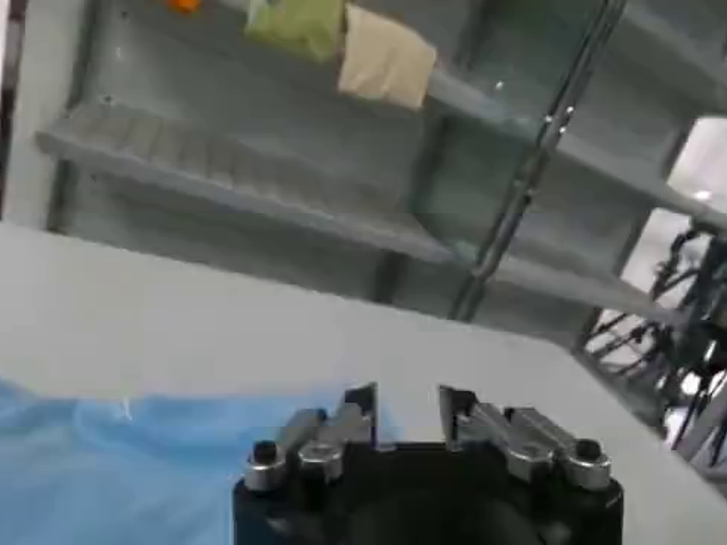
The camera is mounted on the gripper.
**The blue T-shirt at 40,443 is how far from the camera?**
~0.267 m

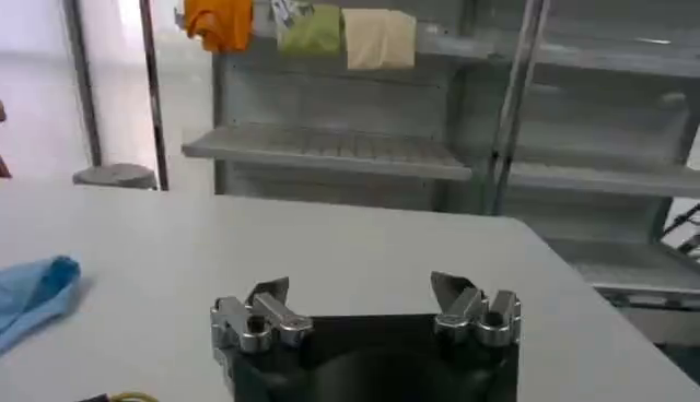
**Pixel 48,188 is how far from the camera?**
~0.570 m

